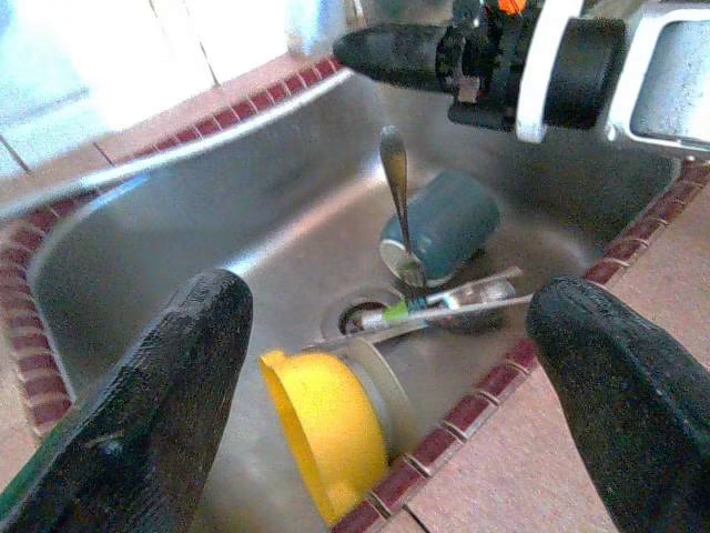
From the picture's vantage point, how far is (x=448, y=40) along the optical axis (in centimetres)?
19.8

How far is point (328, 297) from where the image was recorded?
0.440 meters

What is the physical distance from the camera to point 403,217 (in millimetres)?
350

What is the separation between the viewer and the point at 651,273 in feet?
0.656

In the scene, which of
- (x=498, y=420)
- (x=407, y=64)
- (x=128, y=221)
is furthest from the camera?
(x=128, y=221)

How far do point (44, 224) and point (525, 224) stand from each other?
15.82 inches

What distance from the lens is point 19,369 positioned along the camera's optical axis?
22.5 centimetres

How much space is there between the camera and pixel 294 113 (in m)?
0.414

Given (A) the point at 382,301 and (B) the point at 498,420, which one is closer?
(B) the point at 498,420

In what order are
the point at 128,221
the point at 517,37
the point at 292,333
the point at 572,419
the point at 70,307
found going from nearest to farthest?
1. the point at 572,419
2. the point at 517,37
3. the point at 70,307
4. the point at 128,221
5. the point at 292,333

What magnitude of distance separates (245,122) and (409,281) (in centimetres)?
20.0

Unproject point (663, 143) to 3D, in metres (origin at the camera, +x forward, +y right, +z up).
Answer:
(0.176, 0.121, 0.048)

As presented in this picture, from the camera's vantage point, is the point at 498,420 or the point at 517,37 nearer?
the point at 498,420

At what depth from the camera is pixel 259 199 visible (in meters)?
0.441

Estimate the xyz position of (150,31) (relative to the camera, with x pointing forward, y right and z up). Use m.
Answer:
(0.389, -0.182, 0.203)

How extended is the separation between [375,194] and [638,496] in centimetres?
45.9

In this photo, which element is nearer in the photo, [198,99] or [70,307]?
[70,307]

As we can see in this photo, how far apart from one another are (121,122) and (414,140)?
0.947 feet

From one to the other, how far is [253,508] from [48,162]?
0.326 m

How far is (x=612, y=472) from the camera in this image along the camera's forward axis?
0.074m

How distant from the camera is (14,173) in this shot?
0.371 meters

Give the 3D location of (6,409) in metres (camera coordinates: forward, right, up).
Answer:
(0.207, -0.164, -0.067)

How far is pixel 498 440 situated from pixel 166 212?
327mm
